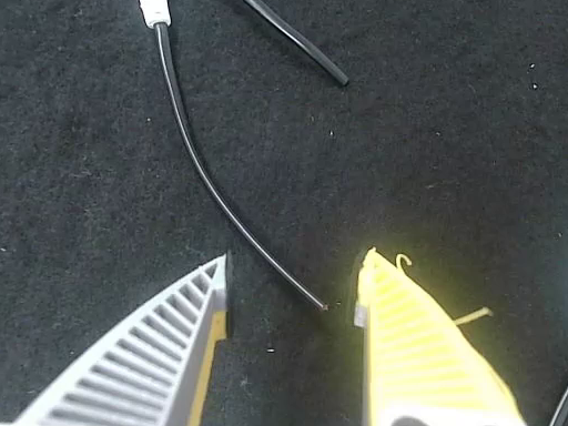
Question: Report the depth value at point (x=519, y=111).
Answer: I'd estimate 210 mm.

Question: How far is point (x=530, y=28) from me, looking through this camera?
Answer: That's 224 mm.

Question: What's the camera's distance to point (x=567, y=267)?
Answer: It's 192 mm away.

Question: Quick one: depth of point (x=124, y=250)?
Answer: It's about 170 mm away.

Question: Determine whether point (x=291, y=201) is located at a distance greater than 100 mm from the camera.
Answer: yes

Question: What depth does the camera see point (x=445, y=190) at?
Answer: Point (x=445, y=190) sits about 194 mm away.

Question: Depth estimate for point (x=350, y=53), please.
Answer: Depth: 206 mm.

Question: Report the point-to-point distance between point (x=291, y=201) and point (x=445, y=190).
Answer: They're about 61 mm apart.

